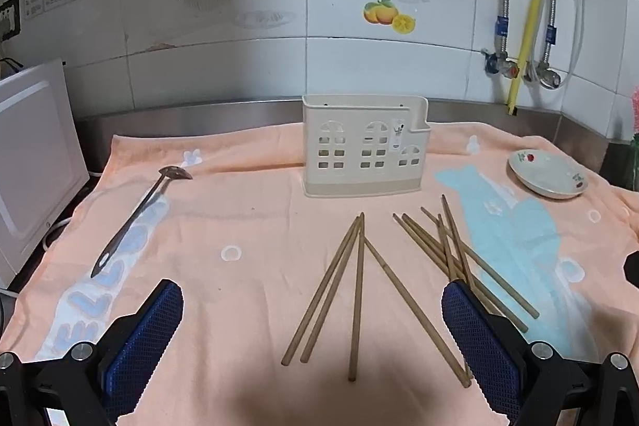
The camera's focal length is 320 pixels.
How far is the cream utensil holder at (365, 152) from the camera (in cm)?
49.3
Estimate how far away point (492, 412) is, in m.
0.196
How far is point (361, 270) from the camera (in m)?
0.355
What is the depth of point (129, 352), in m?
0.066
